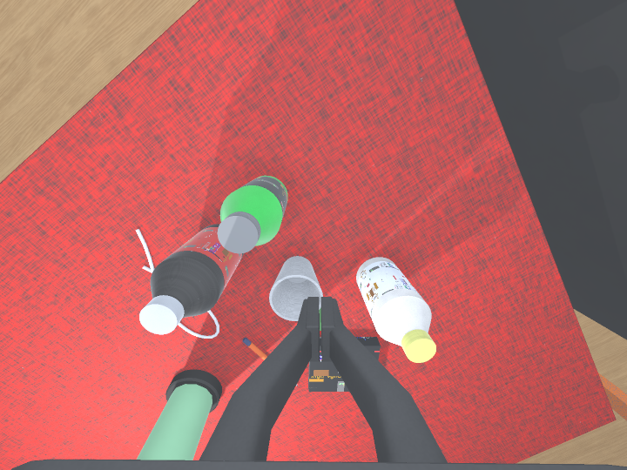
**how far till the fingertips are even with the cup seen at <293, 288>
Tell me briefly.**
About 8.4 in along the axis.

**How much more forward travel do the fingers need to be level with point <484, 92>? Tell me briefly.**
Estimated 9.7 in.

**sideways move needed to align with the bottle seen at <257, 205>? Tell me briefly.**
It comes to 2.1 in left.

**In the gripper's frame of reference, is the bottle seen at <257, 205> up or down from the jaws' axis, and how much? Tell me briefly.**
I'd say 1.3 in up.

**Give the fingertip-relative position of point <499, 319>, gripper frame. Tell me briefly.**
Estimate: 12.2 in right, 7.8 in down and 9.8 in forward.

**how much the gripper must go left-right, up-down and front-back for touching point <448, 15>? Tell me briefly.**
Looks like 5.7 in right, 8.7 in up and 9.6 in forward.

